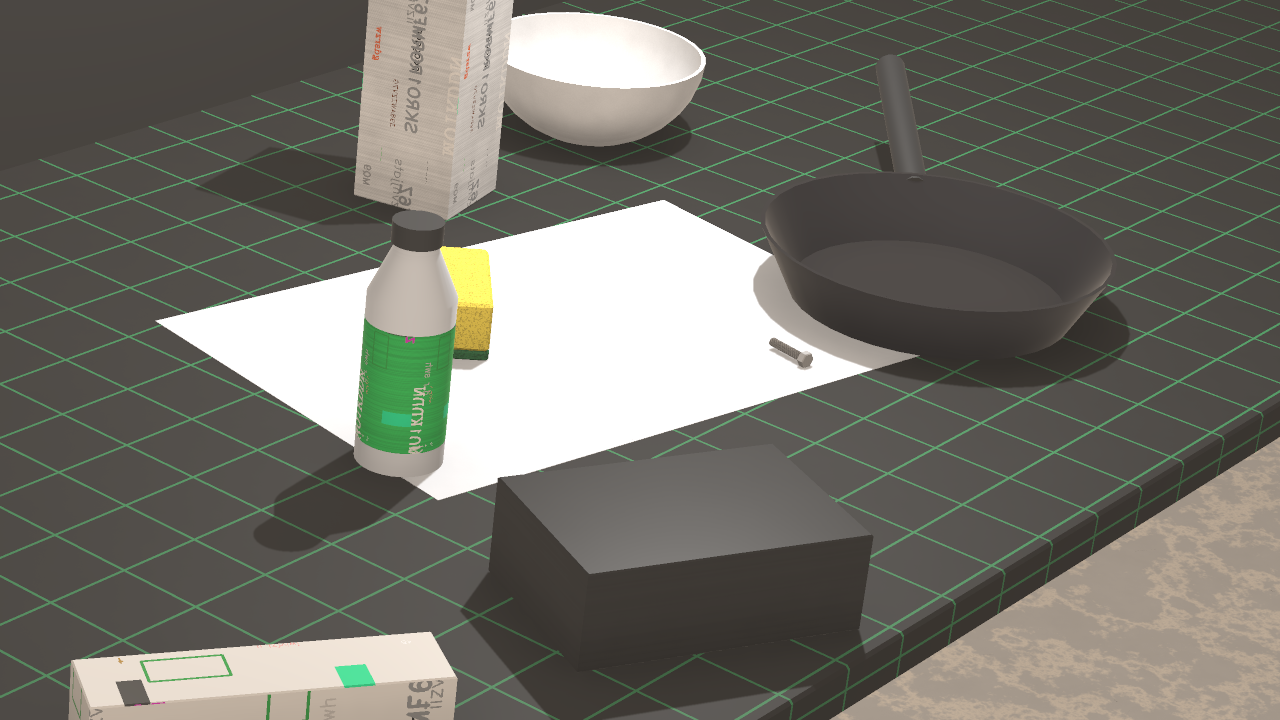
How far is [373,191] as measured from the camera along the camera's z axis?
88.92 inches

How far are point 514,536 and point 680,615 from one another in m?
0.10

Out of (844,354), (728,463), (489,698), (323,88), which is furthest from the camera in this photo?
(323,88)

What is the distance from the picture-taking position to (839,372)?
2.08m

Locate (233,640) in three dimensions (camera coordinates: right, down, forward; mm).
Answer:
(-210, 145, 1691)

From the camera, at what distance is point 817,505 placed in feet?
5.82

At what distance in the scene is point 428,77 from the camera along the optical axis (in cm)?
220.9

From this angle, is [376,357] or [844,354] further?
[844,354]

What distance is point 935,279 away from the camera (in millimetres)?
2230

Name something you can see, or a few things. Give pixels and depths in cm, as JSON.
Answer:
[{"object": "bottle", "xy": [407, 352], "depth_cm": 184.8}, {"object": "pan", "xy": [932, 253], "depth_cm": 227.2}]

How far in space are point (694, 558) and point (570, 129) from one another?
0.72 m

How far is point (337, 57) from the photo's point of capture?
2.65 meters

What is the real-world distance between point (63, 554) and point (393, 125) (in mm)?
565

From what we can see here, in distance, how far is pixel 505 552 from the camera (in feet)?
5.79

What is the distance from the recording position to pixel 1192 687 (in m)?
3.23

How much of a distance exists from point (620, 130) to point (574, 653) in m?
0.74

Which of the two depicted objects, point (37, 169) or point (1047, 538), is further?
point (37, 169)

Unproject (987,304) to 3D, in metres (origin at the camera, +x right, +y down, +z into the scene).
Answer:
(0.234, -0.037, 2.199)
